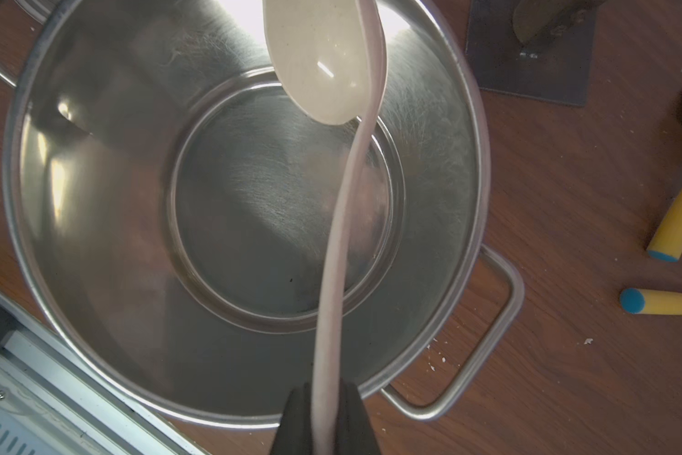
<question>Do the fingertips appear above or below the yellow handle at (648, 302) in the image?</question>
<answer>Below.</answer>
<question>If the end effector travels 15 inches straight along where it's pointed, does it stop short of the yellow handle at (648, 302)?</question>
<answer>No.</answer>
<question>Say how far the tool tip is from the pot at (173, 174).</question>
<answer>11.3 inches.</answer>
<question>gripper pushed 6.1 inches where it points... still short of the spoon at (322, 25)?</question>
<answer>No.</answer>
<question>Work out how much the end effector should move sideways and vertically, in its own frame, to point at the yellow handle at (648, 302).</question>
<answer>Right: 13.5 inches; down: 4.5 inches.</answer>
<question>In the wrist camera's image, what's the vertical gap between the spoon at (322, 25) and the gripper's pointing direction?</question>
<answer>Up: 4.1 inches.</answer>
